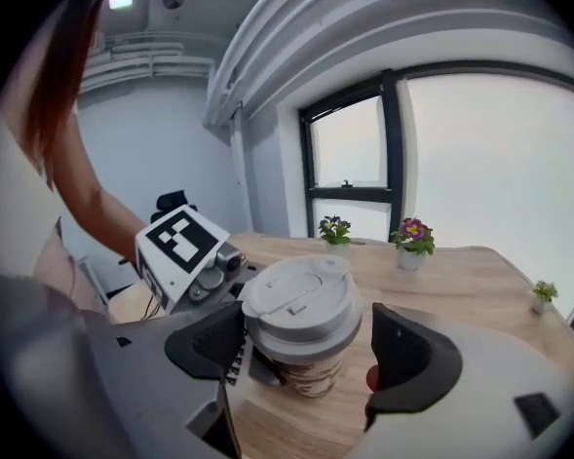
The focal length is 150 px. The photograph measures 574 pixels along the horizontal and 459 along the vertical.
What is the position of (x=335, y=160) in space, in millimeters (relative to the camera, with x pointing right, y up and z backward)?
(432, 635, -1222)

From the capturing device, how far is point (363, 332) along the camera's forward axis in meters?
0.21

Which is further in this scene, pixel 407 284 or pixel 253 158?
pixel 253 158

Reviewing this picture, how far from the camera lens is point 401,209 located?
0.81m

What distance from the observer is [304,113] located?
1268 mm

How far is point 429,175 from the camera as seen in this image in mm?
659

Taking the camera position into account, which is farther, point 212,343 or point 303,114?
point 303,114

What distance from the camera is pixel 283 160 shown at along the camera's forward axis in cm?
132.3

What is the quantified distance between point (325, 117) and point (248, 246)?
1300mm

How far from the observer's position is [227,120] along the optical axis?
1.62 metres

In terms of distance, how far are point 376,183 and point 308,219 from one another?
0.81 meters

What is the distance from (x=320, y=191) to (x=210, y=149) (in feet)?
5.29

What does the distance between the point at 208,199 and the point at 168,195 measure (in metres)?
0.64

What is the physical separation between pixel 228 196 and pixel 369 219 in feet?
6.08

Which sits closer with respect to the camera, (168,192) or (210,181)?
(168,192)

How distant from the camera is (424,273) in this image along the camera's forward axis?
31.3 centimetres

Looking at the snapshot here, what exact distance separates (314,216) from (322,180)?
1.330 ft

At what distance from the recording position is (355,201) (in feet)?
3.80

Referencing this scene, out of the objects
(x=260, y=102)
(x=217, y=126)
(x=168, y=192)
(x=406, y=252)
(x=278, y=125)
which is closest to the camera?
(x=406, y=252)

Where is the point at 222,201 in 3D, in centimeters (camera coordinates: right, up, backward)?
(-92.3, 40.4, -203.0)

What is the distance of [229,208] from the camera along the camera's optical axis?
210.5cm

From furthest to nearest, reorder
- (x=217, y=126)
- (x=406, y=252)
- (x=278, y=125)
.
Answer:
(x=217, y=126) → (x=278, y=125) → (x=406, y=252)

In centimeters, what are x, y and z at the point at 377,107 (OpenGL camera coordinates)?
(62.0, 88.5, -75.8)
